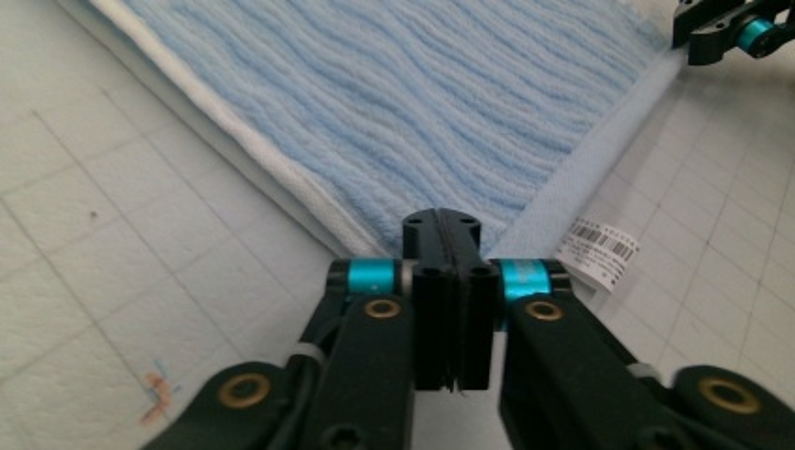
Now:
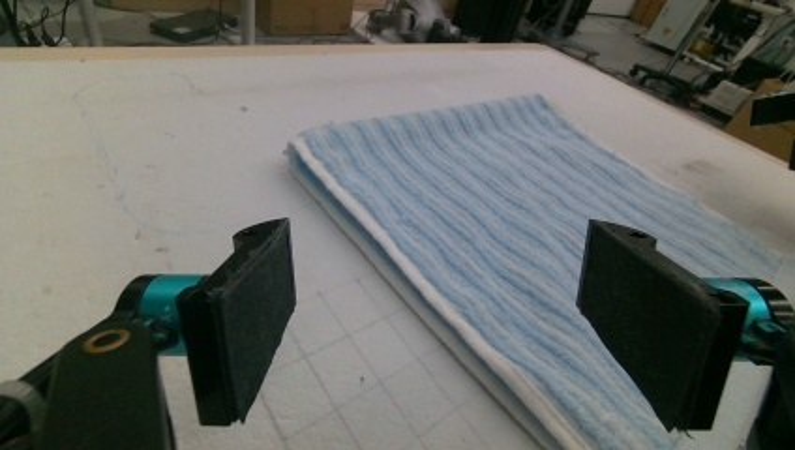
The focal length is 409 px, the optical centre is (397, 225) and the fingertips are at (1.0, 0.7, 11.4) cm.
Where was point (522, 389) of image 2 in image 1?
[315, 202]
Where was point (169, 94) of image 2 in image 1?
out of view
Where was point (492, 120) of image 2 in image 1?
out of view
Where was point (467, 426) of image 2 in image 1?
[248, 253]
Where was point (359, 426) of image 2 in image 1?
[80, 272]
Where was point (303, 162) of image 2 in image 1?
out of view
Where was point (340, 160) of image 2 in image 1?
out of view
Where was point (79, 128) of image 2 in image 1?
out of view
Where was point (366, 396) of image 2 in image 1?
[98, 235]
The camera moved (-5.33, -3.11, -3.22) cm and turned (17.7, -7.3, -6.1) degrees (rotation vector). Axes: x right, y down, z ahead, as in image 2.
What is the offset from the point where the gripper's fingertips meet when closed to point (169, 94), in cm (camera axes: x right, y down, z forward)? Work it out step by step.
Match in image 1: out of view, so can't triangulate
Depth by eye ≈ 28.4 cm
Right of the camera ≈ -16.0 cm
Down from the camera ≈ -9.2 cm
From the fingertips = (right, down, depth) - fingertips = (-16.0, -9.2, 28.4) - (1.0, 0.7, 11.4) = (-17.0, -9.9, 17.0) cm
Between the fingers? no
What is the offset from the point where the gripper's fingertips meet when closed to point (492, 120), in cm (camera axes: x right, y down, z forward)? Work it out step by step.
Match in image 1: out of view, so can't triangulate
Depth by eye ≈ 35.0 cm
Right of the camera = (x - centre x) · depth / focal length = (492 - 397) · 35.0 / 409 = 8.1 cm
Down from the camera = (y - centre y) · depth / focal length = (120 - 225) · 35.0 / 409 = -9.0 cm
From the fingertips = (right, down, depth) - fingertips = (8.1, -9.0, 35.0) - (1.0, 0.7, 11.4) = (7.1, -9.7, 23.6) cm
Between the fingers? no
